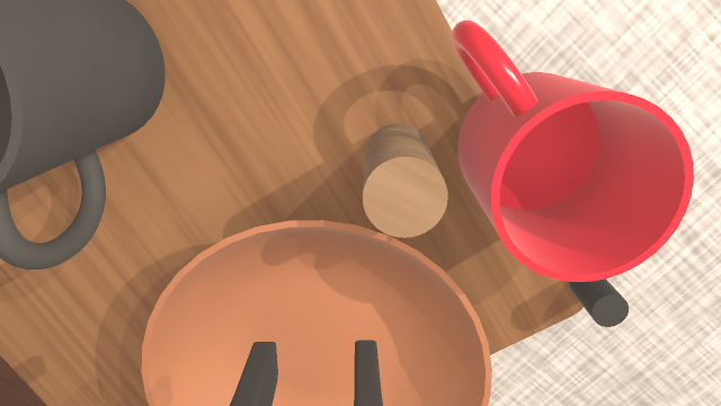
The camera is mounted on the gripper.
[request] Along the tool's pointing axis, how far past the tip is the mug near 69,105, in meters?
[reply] Around 0.076 m to go.
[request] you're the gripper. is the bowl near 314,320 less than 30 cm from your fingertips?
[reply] Yep.
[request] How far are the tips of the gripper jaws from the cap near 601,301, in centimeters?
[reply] Approximately 18.3 cm.
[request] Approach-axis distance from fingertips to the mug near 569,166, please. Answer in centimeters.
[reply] Around 15.1 cm forward.
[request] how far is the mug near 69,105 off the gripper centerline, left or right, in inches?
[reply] Should be 3.3 in left.
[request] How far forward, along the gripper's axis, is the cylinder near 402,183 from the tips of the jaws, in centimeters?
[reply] That'd be 8.9 cm.
